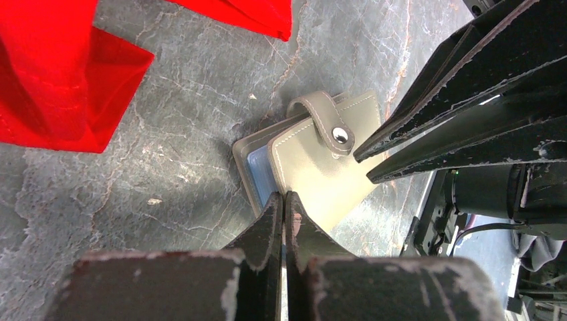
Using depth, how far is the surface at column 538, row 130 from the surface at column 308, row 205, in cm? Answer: The surface at column 538, row 130 and the surface at column 308, row 205 are 9.8 centimeters apart.
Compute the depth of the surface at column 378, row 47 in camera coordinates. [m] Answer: The distance from the camera to the surface at column 378, row 47 is 0.239 meters.
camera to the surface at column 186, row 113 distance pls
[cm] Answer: The distance from the camera to the surface at column 186, row 113 is 13.3 centimeters.
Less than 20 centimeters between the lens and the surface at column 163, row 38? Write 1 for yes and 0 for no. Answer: 1
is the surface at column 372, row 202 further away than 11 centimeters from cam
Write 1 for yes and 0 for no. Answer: 1
